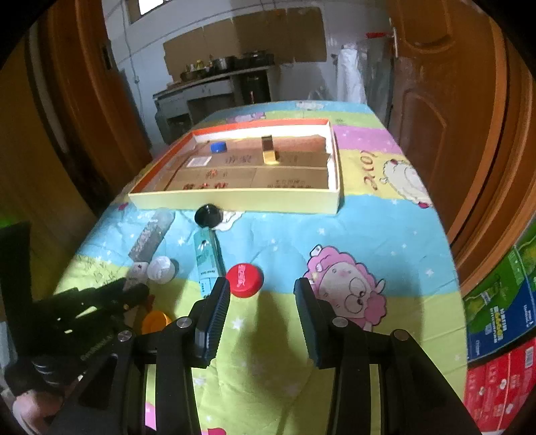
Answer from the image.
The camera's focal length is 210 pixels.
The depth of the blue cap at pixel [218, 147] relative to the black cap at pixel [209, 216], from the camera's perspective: farther.
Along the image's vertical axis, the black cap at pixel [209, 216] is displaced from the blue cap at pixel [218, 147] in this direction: down.
